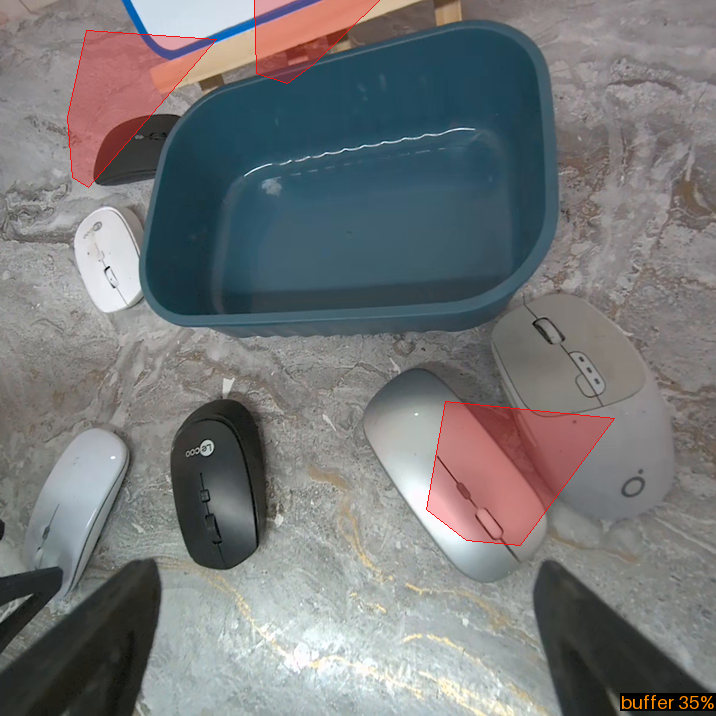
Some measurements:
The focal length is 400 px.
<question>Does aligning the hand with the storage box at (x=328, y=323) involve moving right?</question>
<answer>No</answer>
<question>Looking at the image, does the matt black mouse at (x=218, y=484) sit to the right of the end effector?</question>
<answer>No</answer>
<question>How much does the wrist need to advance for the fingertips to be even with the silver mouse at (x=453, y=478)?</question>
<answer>10.0 centimetres</answer>
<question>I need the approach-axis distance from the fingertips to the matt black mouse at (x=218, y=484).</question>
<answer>12.6 centimetres</answer>
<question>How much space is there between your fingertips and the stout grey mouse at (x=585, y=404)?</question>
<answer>14.8 centimetres</answer>
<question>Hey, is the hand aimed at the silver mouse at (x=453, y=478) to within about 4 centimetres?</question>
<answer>No</answer>
